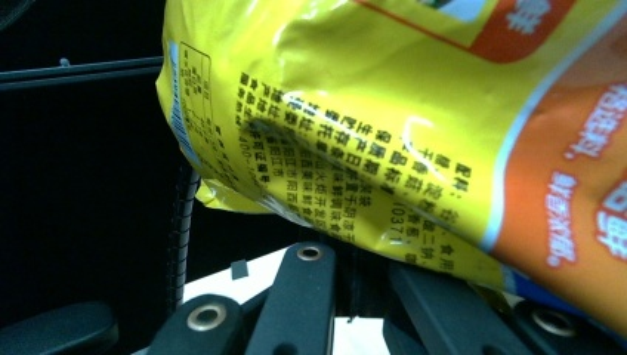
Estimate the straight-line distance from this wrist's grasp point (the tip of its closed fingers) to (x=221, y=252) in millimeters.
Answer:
833

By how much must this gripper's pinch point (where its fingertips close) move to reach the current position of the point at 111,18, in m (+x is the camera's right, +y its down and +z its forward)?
(-0.433, -0.346, 0.560)

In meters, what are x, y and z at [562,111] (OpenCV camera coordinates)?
(0.039, -0.010, 0.049)

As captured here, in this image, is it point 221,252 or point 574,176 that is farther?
point 221,252

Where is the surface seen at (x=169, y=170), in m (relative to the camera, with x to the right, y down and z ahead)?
(-0.355, -0.019, 0.796)

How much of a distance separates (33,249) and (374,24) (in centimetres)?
95.4

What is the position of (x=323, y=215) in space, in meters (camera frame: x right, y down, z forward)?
(0.002, 0.007, 0.065)

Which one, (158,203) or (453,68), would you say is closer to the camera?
(453,68)

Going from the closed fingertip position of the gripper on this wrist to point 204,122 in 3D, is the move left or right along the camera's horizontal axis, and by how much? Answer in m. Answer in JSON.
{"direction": "left", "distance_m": 0.036}

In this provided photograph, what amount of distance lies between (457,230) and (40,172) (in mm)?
883

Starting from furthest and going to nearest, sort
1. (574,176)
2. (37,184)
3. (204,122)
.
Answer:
1. (37,184)
2. (204,122)
3. (574,176)

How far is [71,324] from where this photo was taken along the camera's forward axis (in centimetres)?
28.4

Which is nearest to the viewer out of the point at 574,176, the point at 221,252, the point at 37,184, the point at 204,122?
the point at 574,176

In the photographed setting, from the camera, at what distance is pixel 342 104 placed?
0.179 feet

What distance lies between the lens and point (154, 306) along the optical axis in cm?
91.4

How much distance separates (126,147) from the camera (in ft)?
2.425

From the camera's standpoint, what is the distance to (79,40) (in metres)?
0.663

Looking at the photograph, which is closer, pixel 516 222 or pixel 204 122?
pixel 516 222

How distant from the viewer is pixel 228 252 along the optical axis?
0.887 meters

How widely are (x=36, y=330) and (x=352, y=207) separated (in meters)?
0.350

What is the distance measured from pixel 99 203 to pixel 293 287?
852mm

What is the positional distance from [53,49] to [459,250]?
2.816 ft

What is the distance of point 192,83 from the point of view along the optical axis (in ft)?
0.237

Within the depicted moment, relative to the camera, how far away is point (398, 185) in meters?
0.053

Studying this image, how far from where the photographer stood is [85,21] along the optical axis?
2.154 feet

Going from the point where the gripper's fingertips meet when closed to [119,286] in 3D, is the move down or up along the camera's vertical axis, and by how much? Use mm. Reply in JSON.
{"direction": "down", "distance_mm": 278}
